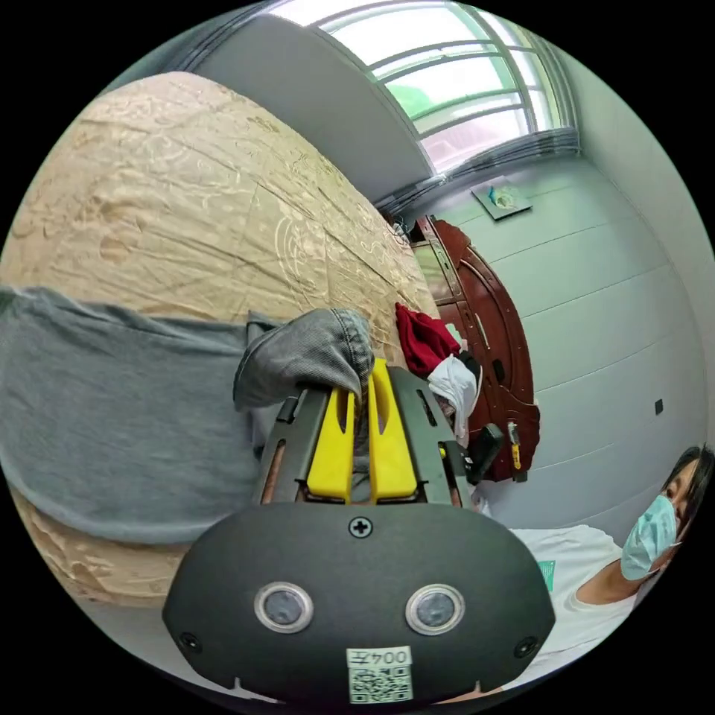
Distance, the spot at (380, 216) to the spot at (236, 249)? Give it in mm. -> That's roughly 1543 mm.
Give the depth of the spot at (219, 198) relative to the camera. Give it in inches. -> I'd say 12.1 in.
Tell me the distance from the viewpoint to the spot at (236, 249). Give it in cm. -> Roughly 33.5 cm from the viewpoint.
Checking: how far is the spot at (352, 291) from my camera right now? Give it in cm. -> Approximately 68.4 cm.
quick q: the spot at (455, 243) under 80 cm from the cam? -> No
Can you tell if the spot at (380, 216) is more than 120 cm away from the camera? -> Yes
